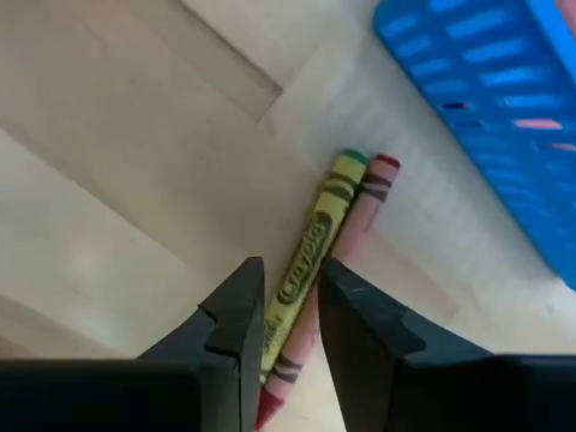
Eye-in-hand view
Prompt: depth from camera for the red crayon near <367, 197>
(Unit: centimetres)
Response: 11.9 centimetres

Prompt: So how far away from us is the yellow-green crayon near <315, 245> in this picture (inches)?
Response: 4.6 inches

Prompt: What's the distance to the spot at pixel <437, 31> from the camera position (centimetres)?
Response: 9.6 centimetres

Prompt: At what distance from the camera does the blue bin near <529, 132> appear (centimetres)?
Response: 9.8 centimetres

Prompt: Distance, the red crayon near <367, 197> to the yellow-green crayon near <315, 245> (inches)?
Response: 0.9 inches

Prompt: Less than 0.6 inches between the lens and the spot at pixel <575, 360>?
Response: no

